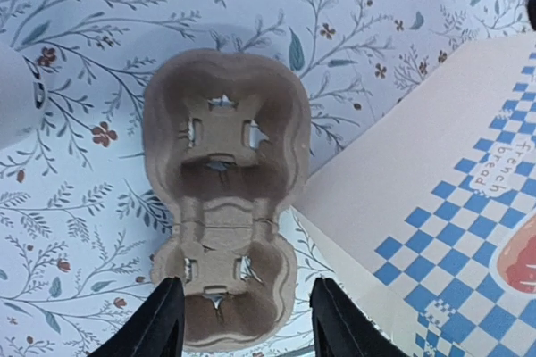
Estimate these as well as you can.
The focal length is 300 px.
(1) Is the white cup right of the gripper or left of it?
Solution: Left.
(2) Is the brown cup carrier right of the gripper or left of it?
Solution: Left.
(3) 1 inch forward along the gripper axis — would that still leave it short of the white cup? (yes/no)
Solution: Yes.
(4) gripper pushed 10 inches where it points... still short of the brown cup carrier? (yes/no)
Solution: No.
